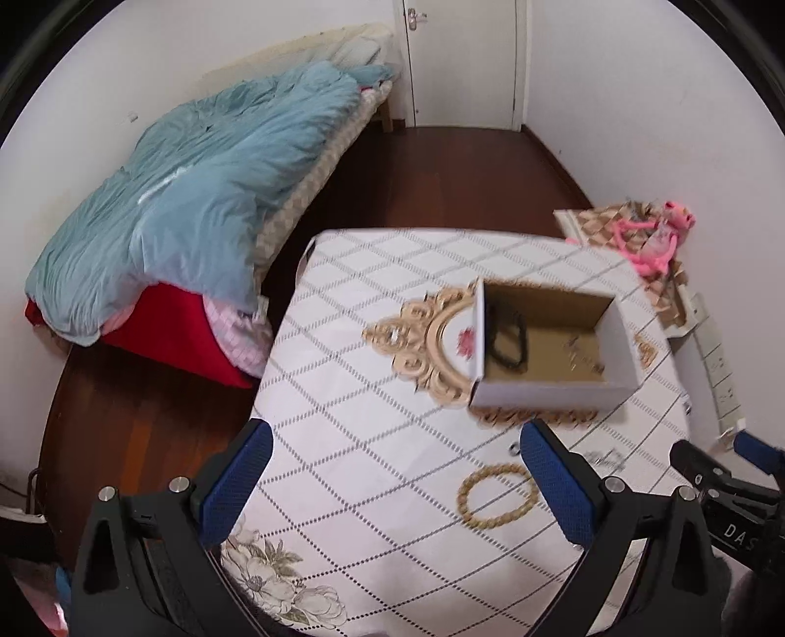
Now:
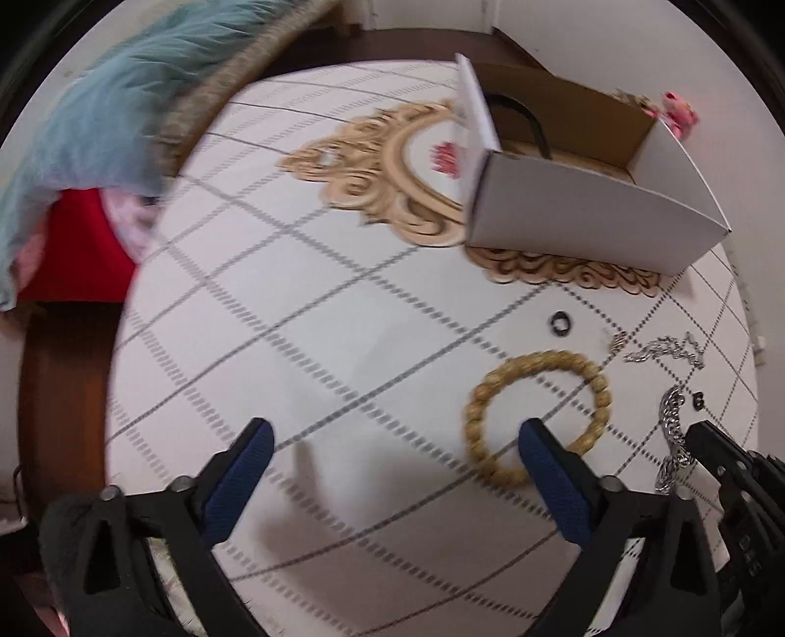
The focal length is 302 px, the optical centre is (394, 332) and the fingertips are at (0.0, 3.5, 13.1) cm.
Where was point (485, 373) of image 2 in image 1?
[470, 473]
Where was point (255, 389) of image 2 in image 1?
[352, 473]
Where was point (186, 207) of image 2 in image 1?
[296, 348]
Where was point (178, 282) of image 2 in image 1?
[299, 404]
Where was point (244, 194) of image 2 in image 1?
[341, 352]
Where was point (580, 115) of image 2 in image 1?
[557, 305]
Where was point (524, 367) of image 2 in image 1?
[490, 471]
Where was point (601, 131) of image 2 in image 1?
[573, 311]
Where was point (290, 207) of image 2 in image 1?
[372, 371]
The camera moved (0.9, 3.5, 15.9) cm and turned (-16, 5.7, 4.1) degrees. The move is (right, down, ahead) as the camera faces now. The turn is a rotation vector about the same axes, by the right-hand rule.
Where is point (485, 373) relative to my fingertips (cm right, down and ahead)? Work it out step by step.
Match in image 1: (470, 473)
Lens distortion: too large to triangulate
Depth ≈ 14.1 cm
Right of the camera ≈ 4.4 cm
Down from the camera ≈ 2.0 cm
Offset = (right, down, depth) − fingertips = (4.4, 2.0, 14.1) − (0.0, 3.5, 13.1) = (4.4, -1.5, 1.0) cm
Between the fingers? maybe
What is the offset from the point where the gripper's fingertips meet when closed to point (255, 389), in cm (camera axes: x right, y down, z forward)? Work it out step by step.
Match in image 1: (352, 473)
Lens distortion: too large to triangulate
Depth ≈ 14.2 cm
Right of the camera ≈ -7.2 cm
Down from the camera ≈ 3.0 cm
Offset = (right, down, depth) − fingertips = (-7.2, 3.0, 14.2) − (0.0, 3.5, 13.1) = (-7.2, -0.5, 1.1) cm
Between the fingers? no
